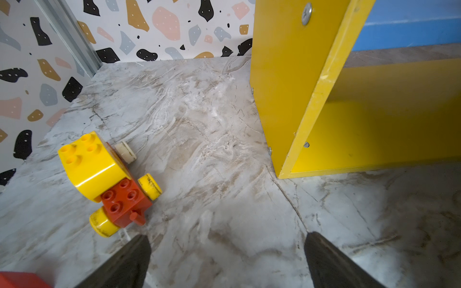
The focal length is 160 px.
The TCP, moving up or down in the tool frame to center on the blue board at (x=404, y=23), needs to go ten centimetres up.
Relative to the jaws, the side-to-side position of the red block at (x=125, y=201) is ten centimetres to the left.
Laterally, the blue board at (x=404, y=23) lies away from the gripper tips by eight centimetres to the right.
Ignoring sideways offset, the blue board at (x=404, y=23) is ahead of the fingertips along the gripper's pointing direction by three centimetres.
